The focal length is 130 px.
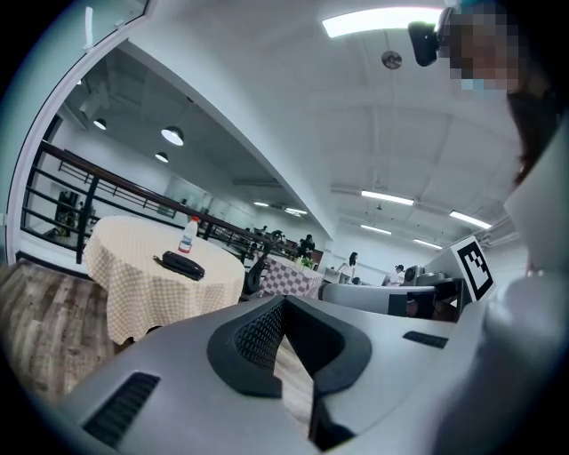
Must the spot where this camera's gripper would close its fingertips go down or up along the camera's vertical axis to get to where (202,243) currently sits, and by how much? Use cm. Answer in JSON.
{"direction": "down", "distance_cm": 8.4}

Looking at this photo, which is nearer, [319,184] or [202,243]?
[202,243]

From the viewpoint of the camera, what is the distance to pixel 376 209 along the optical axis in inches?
176.96

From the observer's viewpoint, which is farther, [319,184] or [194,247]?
[319,184]

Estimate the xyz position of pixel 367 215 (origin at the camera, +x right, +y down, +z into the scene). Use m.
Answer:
(3.596, -0.554, 5.220)

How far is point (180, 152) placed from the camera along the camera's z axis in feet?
14.530

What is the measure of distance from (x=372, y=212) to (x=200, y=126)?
7035mm

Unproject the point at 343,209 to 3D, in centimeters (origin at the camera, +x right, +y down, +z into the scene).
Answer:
(263.4, -84.4, 561.1)

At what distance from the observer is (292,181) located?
2682 mm

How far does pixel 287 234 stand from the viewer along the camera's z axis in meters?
6.568

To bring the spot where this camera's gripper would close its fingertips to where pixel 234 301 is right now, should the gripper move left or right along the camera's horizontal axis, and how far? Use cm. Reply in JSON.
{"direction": "left", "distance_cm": 30.8}

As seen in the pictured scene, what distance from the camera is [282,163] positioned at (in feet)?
7.547

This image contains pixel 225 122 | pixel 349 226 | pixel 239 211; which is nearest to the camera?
pixel 225 122

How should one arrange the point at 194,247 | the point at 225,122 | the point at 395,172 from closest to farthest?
the point at 194,247 → the point at 225,122 → the point at 395,172

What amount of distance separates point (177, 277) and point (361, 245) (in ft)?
21.805

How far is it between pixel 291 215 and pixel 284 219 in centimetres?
42.4

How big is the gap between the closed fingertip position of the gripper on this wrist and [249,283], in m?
1.421

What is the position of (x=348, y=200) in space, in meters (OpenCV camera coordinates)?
(2.453, -1.072, 4.799)

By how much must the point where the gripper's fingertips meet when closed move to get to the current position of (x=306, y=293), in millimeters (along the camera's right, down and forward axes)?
(279, 789, 1505)

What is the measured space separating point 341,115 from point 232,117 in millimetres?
2154

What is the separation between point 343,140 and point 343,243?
4607 millimetres

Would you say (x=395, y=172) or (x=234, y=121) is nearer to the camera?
(x=234, y=121)

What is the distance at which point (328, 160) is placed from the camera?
3496 mm

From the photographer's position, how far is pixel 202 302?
1.591ft

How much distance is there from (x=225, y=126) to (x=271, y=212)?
5526 millimetres

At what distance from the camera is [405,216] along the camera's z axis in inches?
154.78

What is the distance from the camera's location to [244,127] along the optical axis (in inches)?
60.28
